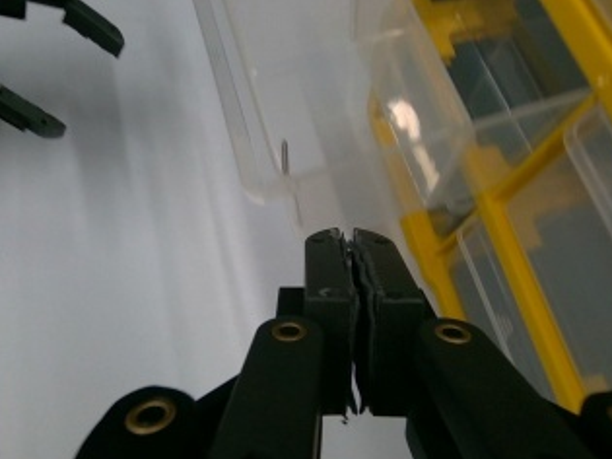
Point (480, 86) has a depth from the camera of 9.6 inches.
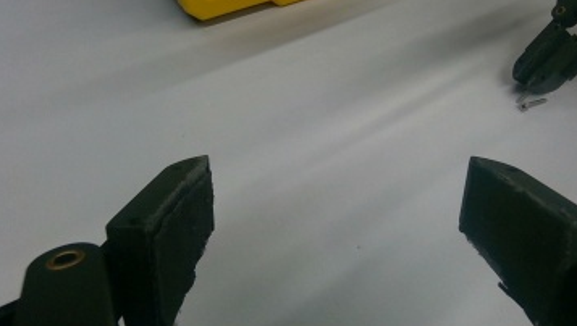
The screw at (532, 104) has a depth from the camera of 9.4 inches.
